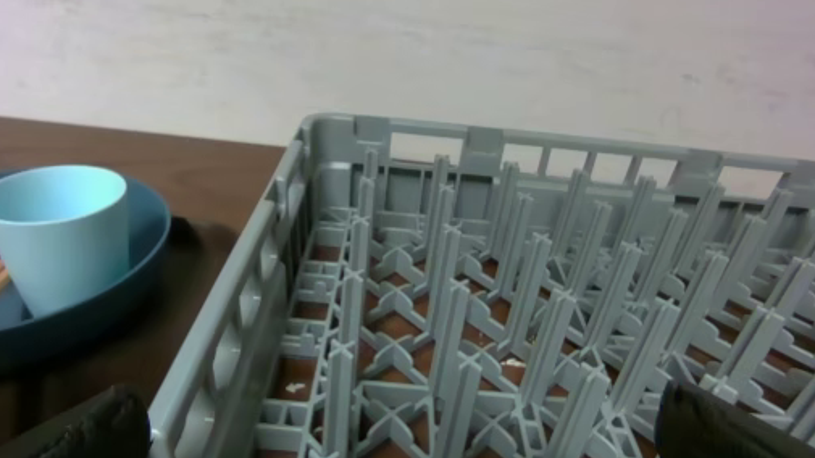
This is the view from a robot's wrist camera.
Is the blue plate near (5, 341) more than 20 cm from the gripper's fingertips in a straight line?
yes
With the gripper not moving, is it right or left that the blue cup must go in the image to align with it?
right
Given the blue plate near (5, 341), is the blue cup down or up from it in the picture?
up
